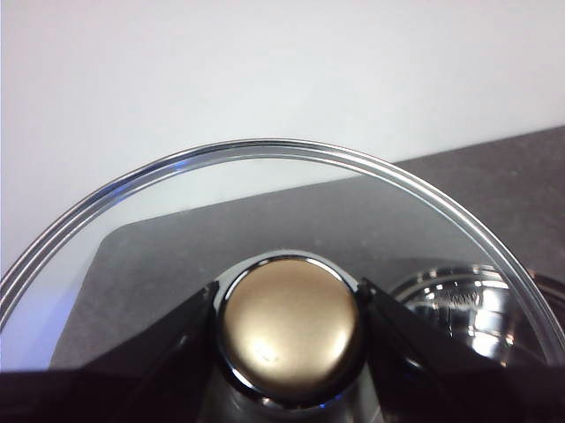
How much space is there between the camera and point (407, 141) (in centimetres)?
82.6

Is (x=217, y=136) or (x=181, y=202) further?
(x=181, y=202)

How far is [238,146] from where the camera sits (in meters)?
0.186

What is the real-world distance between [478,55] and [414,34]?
5.25 inches

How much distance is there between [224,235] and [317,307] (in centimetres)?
70.5

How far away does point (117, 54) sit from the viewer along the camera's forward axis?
0.676 meters

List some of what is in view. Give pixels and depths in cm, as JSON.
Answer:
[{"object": "lid", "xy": [159, 175], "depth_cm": 17.7}]

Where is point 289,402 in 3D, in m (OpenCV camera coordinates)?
(0.000, 0.043, 0.091)

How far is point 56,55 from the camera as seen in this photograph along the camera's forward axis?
667 millimetres

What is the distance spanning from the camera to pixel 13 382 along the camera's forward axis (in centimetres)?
5.6

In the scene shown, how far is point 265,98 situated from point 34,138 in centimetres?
43.1

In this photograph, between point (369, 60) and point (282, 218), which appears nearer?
point (369, 60)

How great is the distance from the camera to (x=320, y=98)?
0.755 m

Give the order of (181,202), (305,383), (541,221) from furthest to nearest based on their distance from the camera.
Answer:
1. (181,202)
2. (541,221)
3. (305,383)

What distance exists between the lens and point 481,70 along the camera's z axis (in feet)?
2.481

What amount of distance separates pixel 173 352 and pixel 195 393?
0.026 meters

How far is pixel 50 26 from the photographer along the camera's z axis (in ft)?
2.103

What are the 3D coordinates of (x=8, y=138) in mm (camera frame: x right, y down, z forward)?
(-515, -135, 737)
